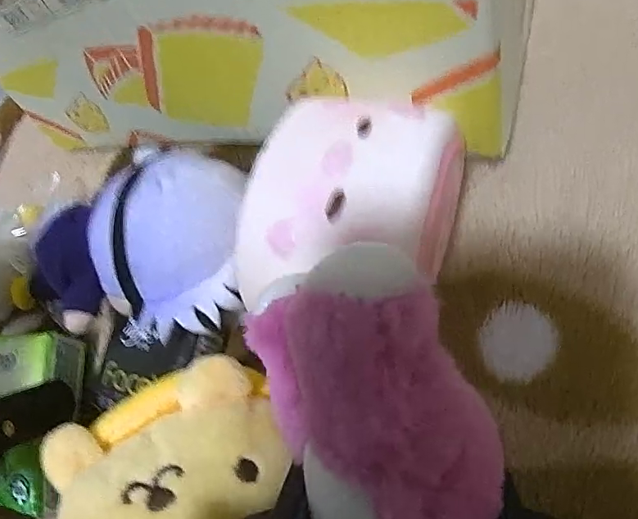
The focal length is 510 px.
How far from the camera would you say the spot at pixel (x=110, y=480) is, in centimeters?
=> 12.0 centimeters
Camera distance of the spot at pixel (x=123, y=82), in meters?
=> 0.198 meters
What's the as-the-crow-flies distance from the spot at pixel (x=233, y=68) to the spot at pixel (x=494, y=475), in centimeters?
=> 15.8 centimeters
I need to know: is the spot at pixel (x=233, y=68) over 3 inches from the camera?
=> yes
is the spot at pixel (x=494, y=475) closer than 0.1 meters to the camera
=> yes
